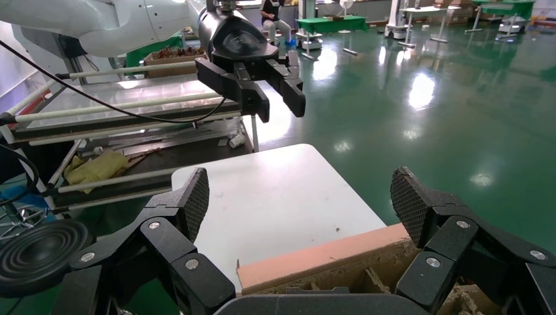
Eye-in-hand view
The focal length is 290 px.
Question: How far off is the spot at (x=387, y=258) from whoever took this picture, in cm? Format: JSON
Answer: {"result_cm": 44.5}

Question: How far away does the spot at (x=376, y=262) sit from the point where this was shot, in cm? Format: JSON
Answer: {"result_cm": 44.4}

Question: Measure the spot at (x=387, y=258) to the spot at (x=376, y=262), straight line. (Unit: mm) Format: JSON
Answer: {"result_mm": 19}

